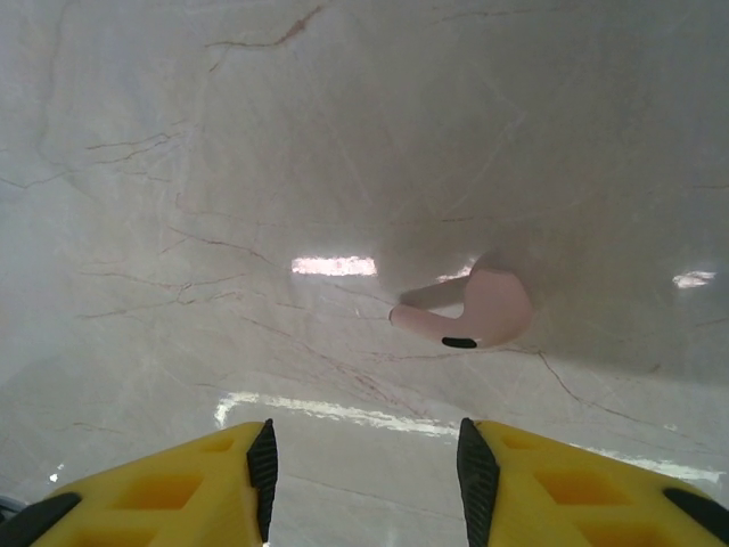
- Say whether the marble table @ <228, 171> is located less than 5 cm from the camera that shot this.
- No.
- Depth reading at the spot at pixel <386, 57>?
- Approx. 8.6 cm.
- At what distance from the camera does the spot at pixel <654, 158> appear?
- Approx. 7.8 cm.
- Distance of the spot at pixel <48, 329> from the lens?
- Approx. 17.9 cm.
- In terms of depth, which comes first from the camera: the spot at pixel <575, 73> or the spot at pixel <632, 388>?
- The spot at pixel <575, 73>.
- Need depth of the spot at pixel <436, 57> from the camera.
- Approx. 8.3 cm.
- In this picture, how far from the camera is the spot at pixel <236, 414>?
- Approx. 15.7 cm.
